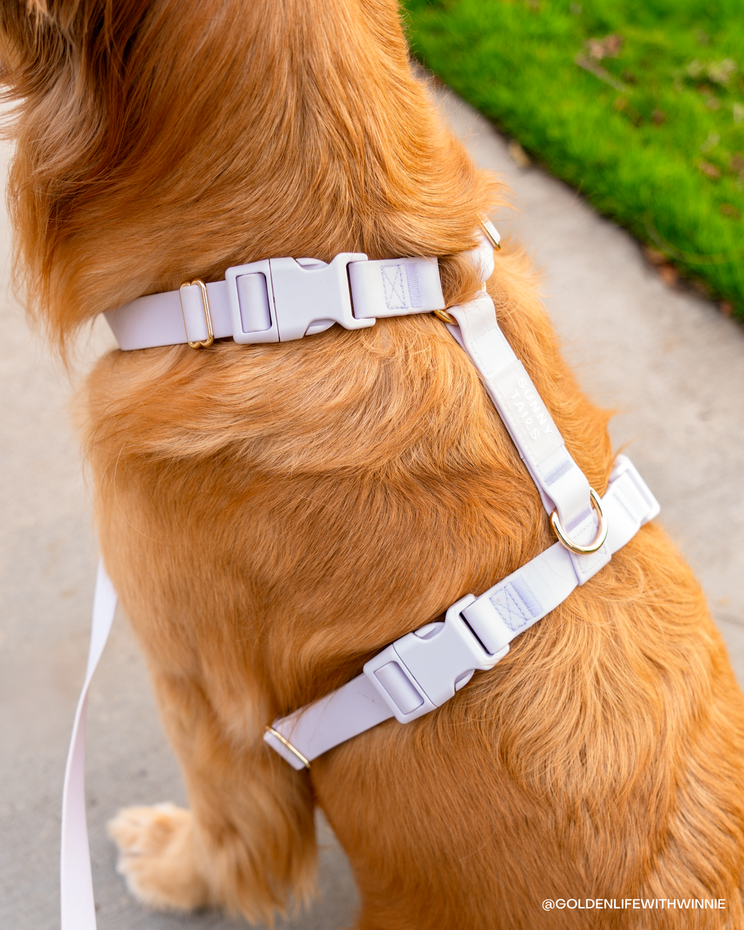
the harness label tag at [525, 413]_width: 2 centimetres
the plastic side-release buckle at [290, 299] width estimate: 3 centimetres
